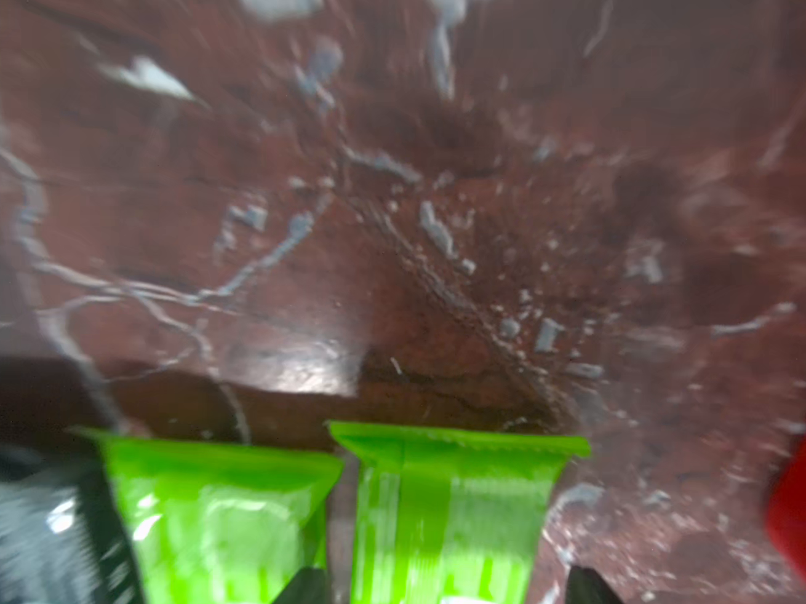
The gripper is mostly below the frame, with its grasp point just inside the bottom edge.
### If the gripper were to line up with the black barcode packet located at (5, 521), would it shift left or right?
left

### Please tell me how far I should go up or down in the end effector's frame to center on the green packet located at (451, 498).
21 mm up

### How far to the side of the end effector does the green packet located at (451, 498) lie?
1 mm right

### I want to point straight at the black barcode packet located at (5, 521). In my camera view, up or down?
up

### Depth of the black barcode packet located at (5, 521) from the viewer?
91 mm

